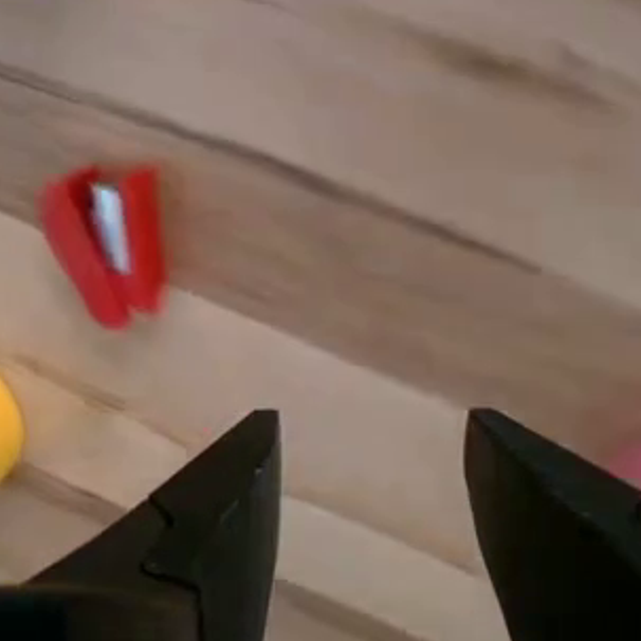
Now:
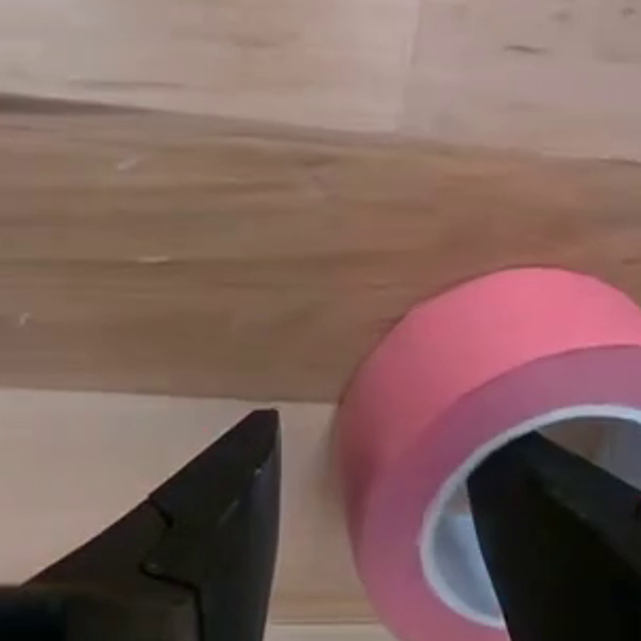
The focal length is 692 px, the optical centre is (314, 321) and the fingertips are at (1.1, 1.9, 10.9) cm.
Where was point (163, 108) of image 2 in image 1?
[581, 279]
